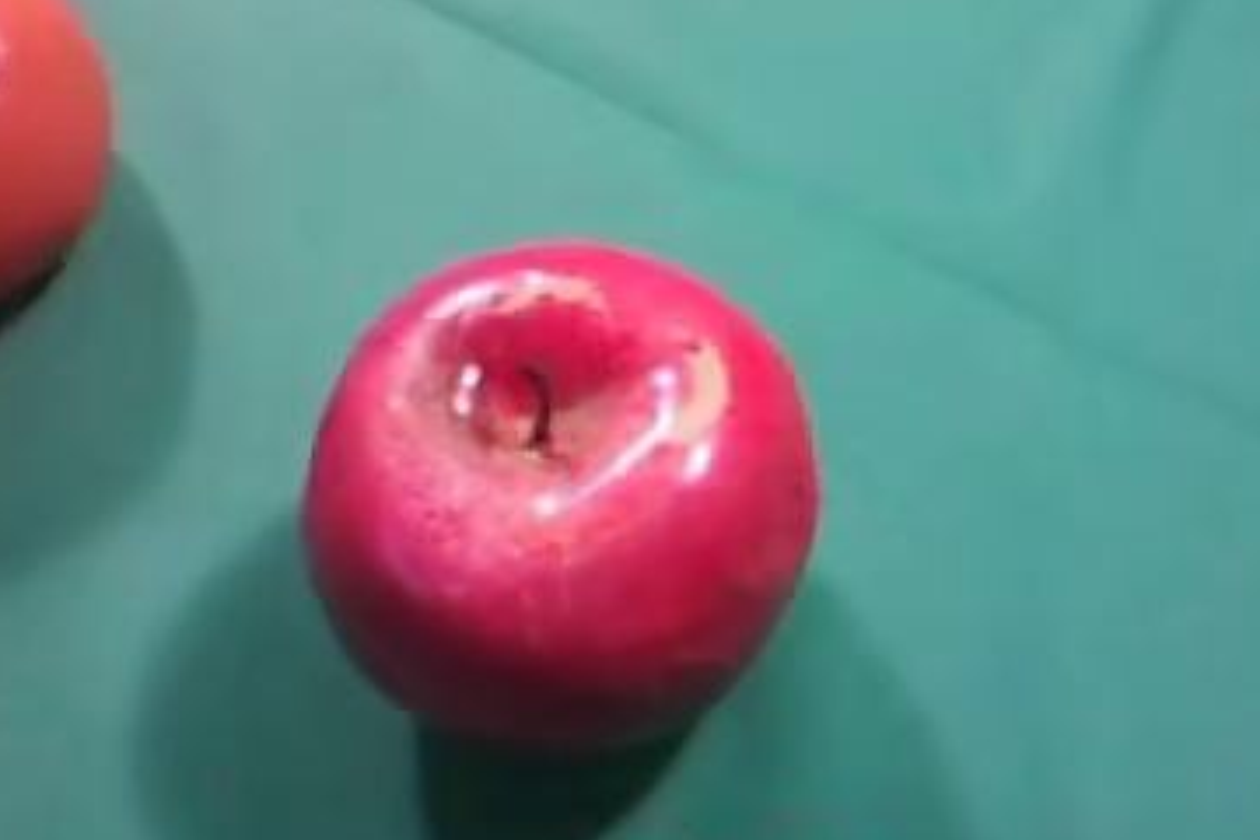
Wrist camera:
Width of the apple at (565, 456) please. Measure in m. Approx. 0.073m.
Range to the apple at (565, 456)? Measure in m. Approx. 0.242m.
